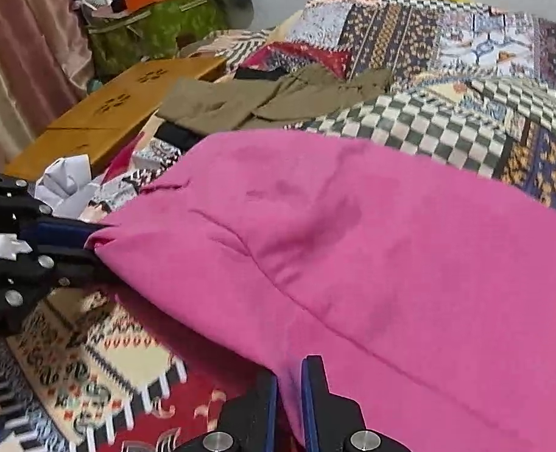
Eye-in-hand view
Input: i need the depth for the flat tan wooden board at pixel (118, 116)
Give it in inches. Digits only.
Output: 27.9
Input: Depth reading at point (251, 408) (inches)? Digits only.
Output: 3.5
